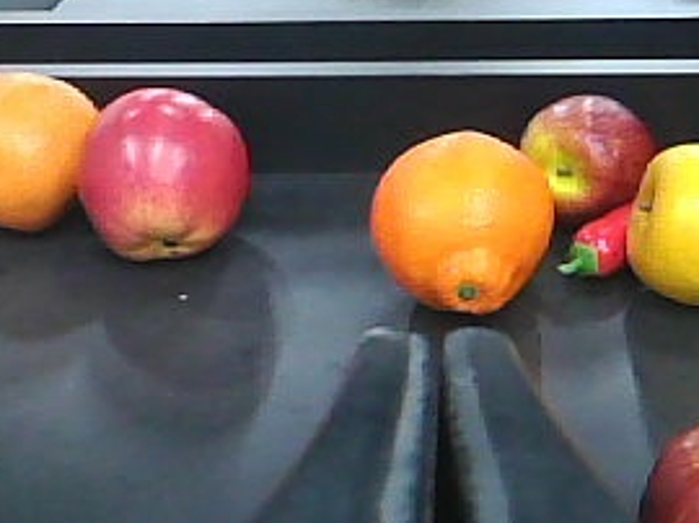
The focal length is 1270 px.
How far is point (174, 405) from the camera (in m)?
0.61
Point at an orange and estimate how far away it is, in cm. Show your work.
Position in the image: (464, 205)
Opposite edges: (399, 156), (528, 284)
Span in pixels = √((528 - 399)² + (284 - 156)²) = 182 px
Physical span ≈ 9.5 cm
Depth = focal length · physical span / span in pixels = 1270 · 9.5 / 182 = 66.3 cm
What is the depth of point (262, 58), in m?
0.93
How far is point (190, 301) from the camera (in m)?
0.70
